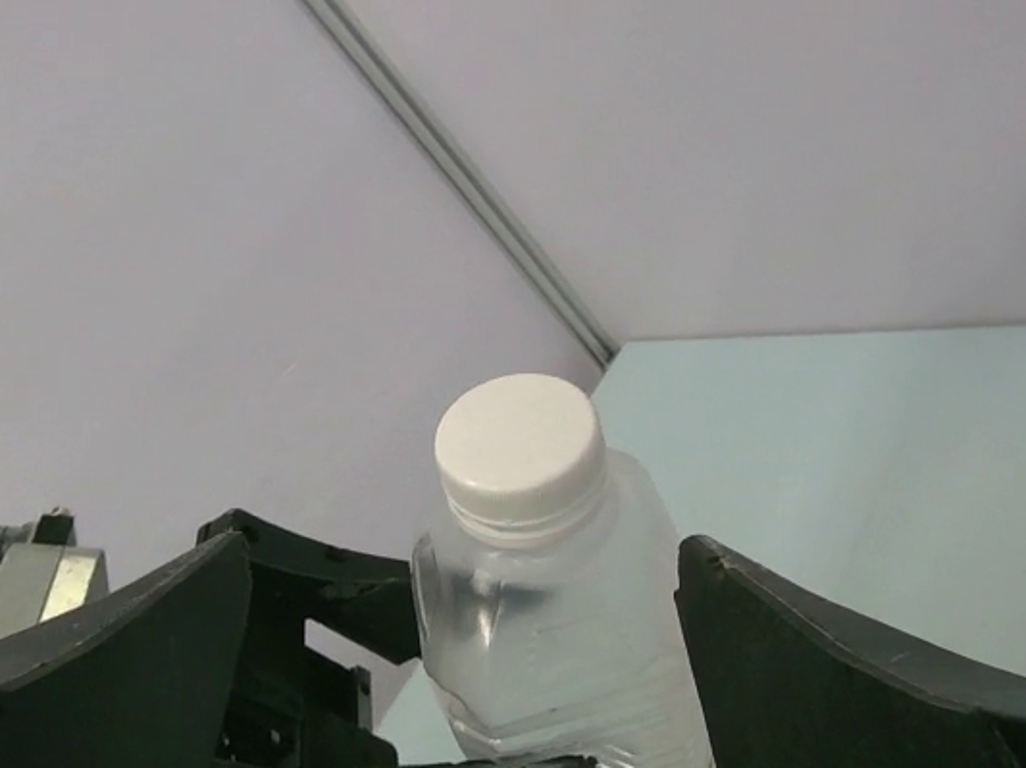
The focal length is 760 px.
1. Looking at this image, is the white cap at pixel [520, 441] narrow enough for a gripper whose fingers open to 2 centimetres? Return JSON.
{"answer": false}
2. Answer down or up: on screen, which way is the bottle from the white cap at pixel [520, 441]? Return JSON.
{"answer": "down"}
